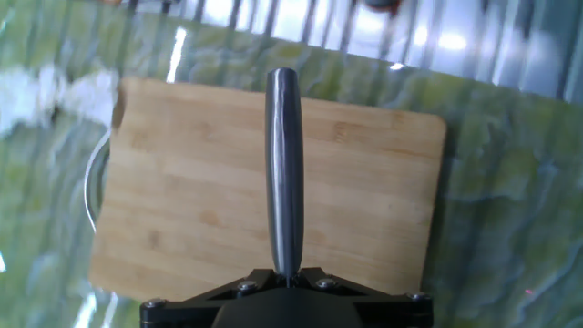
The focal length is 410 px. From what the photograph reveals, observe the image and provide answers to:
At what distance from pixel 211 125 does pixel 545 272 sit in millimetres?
337

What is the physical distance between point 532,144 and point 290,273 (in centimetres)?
30.8

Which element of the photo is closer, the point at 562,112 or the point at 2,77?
the point at 562,112

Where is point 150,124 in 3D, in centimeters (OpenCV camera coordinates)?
(-14.9, -3.7, 42.8)

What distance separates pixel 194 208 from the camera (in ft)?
1.372

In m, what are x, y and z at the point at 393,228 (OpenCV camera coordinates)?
(0.091, 0.062, 0.377)

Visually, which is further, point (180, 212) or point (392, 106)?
point (180, 212)

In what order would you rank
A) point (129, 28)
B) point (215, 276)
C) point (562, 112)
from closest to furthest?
point (562, 112)
point (215, 276)
point (129, 28)

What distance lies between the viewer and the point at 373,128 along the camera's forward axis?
1.251 feet

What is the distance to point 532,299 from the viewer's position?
367 millimetres

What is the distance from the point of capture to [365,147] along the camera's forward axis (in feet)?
1.255

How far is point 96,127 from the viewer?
1.513 ft

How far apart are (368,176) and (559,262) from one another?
181 mm

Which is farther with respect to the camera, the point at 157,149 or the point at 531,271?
the point at 157,149

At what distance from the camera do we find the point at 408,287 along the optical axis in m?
0.374

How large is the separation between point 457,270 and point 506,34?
0.219 m

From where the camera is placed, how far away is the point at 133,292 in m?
0.432

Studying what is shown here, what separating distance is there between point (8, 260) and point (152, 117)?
25.3cm

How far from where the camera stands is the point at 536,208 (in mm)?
367

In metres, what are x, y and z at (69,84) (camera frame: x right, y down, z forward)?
(-0.250, -0.085, 0.461)

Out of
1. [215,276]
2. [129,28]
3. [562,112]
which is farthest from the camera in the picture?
[129,28]

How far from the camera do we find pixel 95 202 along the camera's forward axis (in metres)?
0.460

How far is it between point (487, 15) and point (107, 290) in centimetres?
46.5
